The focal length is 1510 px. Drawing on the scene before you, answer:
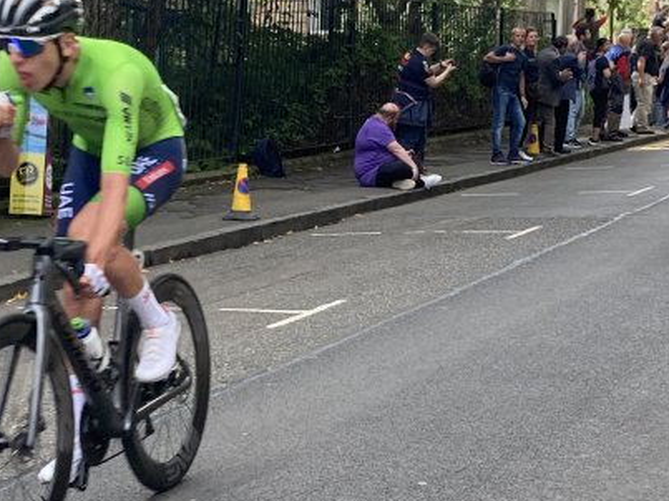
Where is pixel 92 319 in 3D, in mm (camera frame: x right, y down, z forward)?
(-862, 245, 5335)

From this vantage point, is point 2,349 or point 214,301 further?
point 214,301

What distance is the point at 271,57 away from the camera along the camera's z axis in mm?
20997

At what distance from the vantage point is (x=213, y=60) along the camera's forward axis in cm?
1952

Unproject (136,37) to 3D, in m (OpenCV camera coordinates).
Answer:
(-2.30, -2.49, 17.52)

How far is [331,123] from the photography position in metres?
22.9

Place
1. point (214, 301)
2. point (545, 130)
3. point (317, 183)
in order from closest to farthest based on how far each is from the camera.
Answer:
point (214, 301) < point (317, 183) < point (545, 130)

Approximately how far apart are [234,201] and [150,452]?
9.56 meters

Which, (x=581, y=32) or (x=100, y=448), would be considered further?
(x=581, y=32)

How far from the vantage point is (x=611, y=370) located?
8194mm

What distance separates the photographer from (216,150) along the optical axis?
777 inches

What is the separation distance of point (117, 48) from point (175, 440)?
1.62 meters

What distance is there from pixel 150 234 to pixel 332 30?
9436 millimetres

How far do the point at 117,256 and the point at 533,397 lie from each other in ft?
9.53

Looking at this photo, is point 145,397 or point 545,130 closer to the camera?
point 145,397

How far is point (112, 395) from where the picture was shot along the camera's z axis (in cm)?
538

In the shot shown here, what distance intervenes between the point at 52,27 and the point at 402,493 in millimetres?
2280

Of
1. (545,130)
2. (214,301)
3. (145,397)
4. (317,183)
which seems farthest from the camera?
(545,130)

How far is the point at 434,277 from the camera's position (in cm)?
1183

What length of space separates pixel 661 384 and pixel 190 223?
788 centimetres

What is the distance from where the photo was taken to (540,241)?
13989mm

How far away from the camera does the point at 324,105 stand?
22.6 metres

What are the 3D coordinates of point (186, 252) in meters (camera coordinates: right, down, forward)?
(-1.33, 0.02, 13.54)
